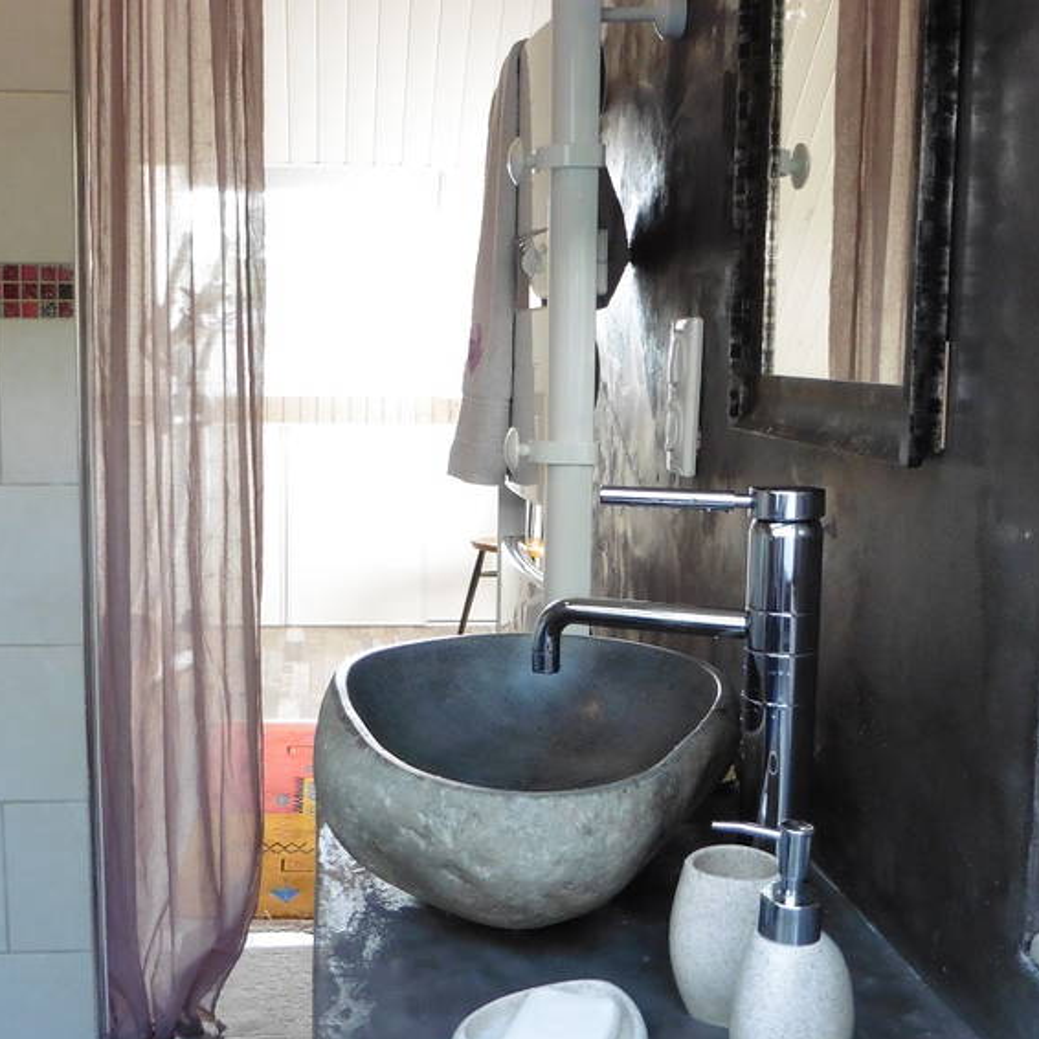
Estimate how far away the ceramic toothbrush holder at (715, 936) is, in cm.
82.5
